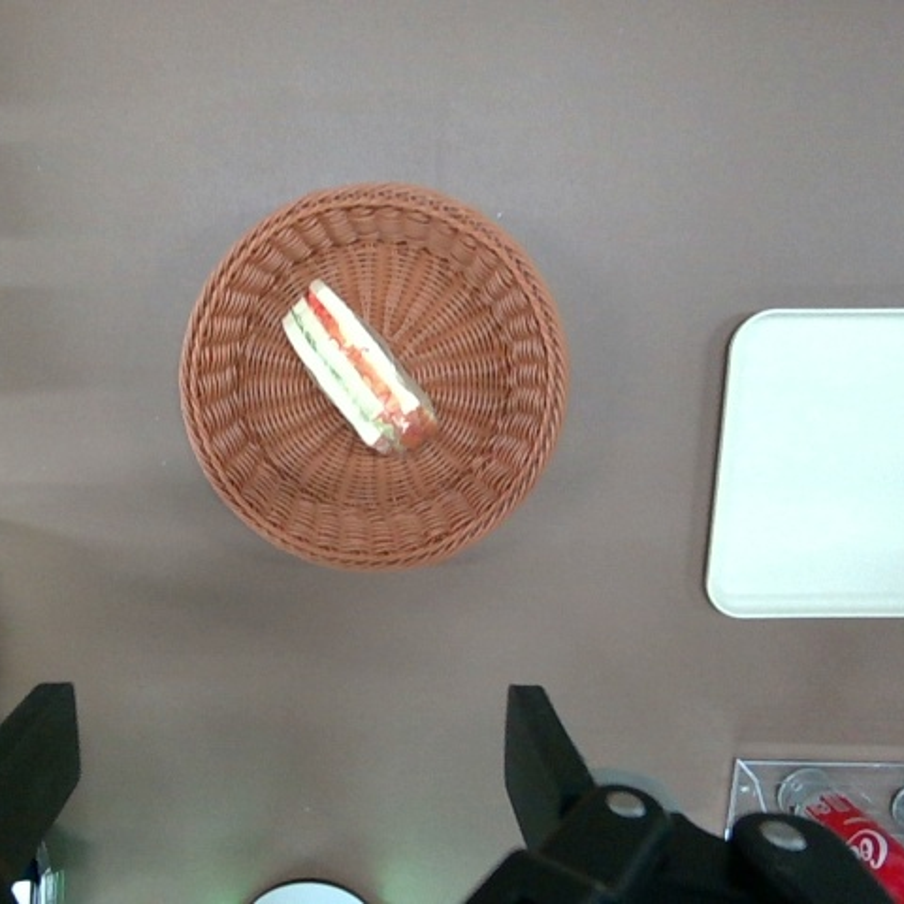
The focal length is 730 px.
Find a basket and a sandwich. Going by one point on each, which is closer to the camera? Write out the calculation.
Basket: at (234, 434), depth ≈ 59.3 cm
Sandwich: at (356, 368), depth ≈ 50.6 cm
Compare the depths: 50.6 < 59.3
Closer: sandwich
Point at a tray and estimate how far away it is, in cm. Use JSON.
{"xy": [837, 462], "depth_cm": 61.3}
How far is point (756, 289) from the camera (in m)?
0.59
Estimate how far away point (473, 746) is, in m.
0.68
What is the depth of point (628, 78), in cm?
55.9
